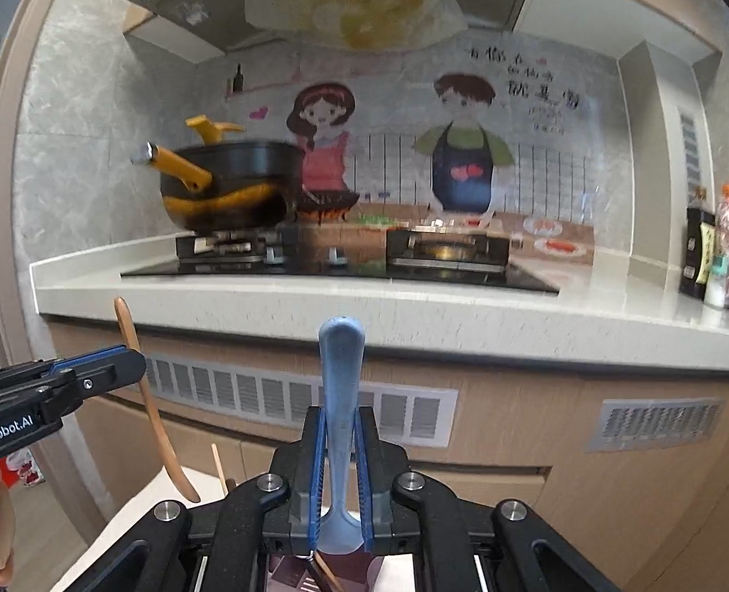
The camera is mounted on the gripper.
Measure the straight-line distance from point column 307, row 159 to point column 489, row 374.
A) 77.6 centimeters B) 154.5 centimeters
A
Checking: how far is point column 435, row 487 from point column 481, row 248?
A) 108.4 centimeters B) 52.6 centimeters C) 25.5 centimeters
B
From the camera, how far is point column 435, row 487?
A) 7.5 centimeters B) 15.7 centimeters C) 3.5 centimeters
A
